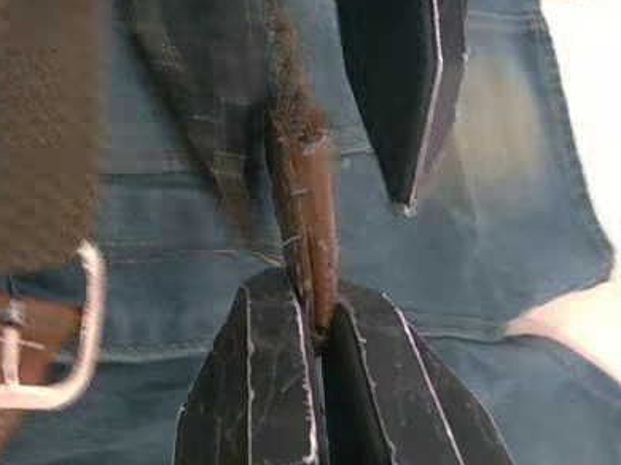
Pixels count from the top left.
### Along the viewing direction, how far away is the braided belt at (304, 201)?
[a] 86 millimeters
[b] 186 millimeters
a

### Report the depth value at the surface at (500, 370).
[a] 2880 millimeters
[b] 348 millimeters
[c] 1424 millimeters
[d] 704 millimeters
b

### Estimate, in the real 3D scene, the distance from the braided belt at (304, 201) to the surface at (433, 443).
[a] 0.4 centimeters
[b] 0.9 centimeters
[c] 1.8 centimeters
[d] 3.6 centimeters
d

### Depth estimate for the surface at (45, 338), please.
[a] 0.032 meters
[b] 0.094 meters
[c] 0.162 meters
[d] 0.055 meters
c

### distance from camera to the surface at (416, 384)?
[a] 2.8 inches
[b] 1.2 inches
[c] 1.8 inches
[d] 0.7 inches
a

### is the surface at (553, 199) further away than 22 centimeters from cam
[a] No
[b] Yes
b

